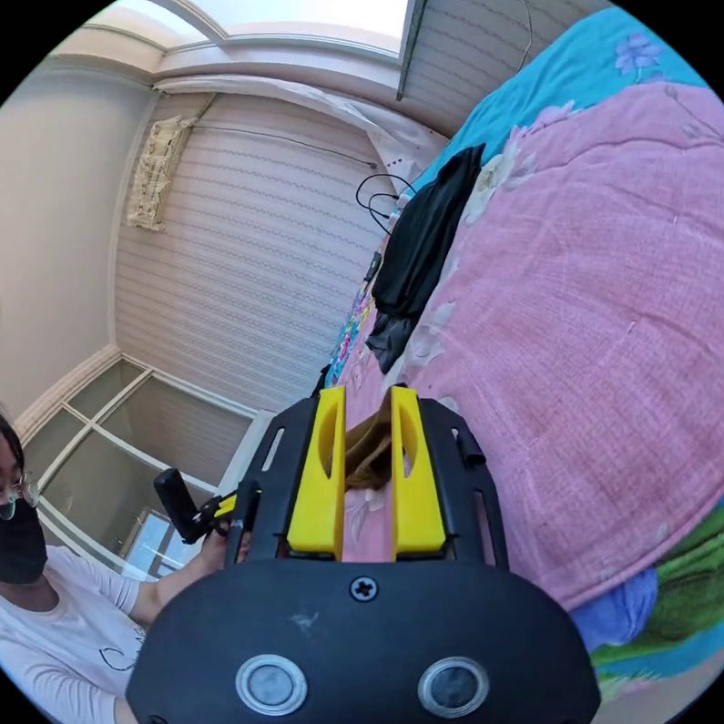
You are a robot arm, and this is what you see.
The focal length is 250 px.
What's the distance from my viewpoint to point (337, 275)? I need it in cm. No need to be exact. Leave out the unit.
232
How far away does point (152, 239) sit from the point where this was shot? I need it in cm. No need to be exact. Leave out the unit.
203
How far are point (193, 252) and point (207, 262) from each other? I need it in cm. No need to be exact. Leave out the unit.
20
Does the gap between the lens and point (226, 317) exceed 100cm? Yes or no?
yes
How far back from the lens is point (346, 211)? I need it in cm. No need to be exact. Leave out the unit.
204
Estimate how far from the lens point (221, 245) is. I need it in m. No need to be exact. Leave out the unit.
2.14
